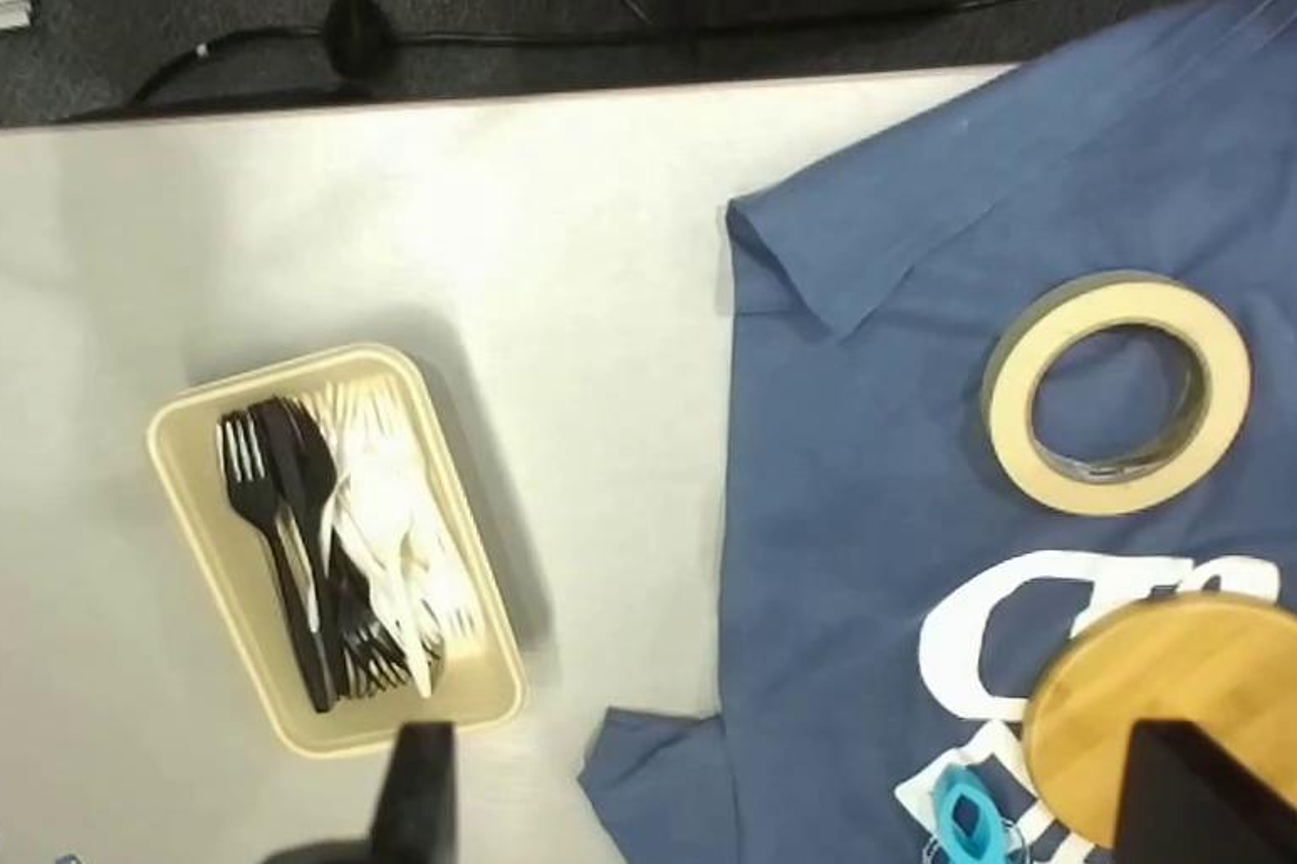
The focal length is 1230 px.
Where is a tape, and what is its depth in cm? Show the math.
Pixel: (1109, 301)
Edge pixels: (1116, 272), (1116, 514)
Size in pixels = 514 - 272 = 242 px
Physical size ≈ 11.8 cm
Depth = focal length × physical size / size in pixels = 1230 × 11.8 / 242 = 60.0 cm
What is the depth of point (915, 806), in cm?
71.7
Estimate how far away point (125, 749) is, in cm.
79.1
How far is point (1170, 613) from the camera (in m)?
0.622
